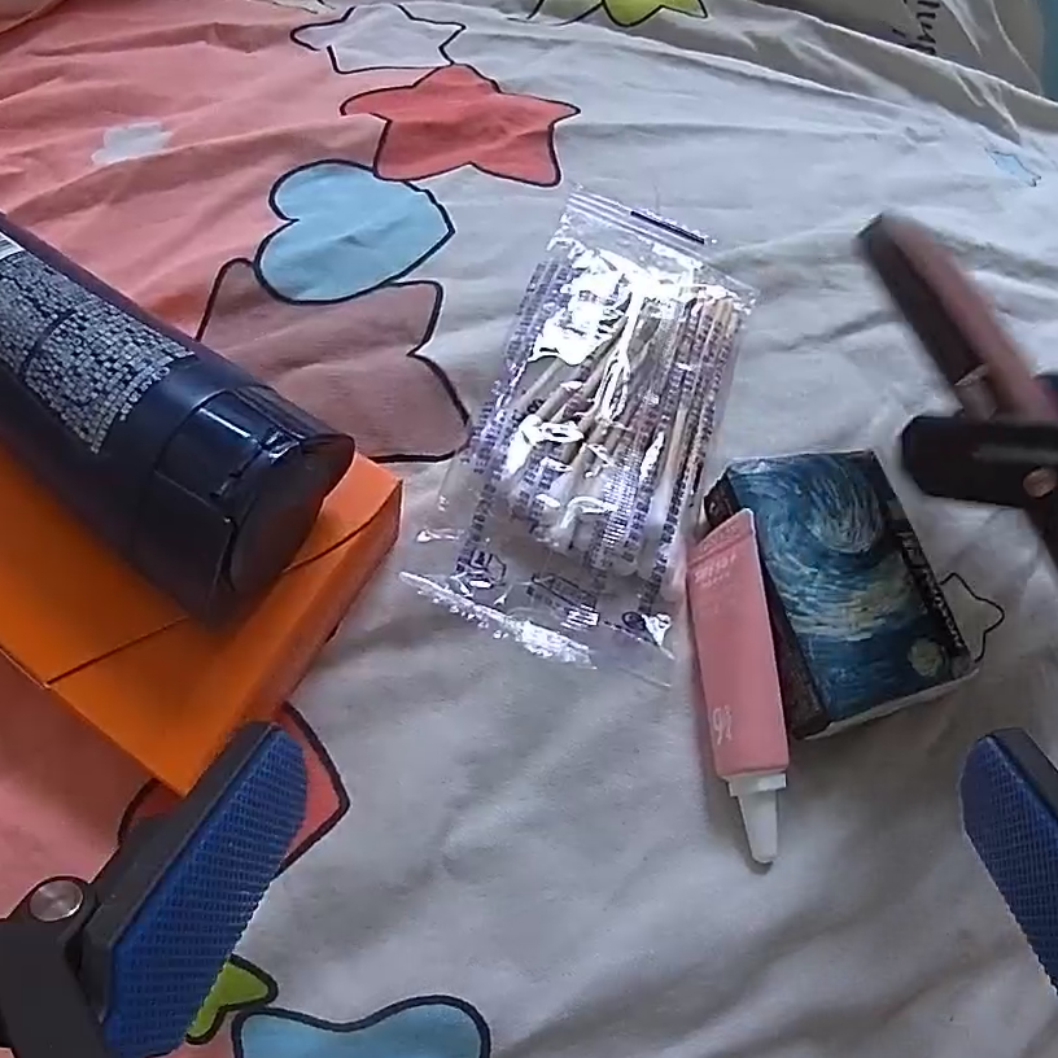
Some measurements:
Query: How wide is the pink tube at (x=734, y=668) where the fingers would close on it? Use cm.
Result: 1.8 centimeters
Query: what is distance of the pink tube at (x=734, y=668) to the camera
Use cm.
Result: 16.6 centimeters
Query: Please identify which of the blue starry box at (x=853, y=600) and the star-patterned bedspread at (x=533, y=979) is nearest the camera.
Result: the star-patterned bedspread
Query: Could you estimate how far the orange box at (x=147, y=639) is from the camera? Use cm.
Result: 12.5 centimeters
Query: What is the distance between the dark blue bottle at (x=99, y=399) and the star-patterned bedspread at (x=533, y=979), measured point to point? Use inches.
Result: 5.2 inches
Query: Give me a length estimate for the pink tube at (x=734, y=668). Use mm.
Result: 76 millimeters
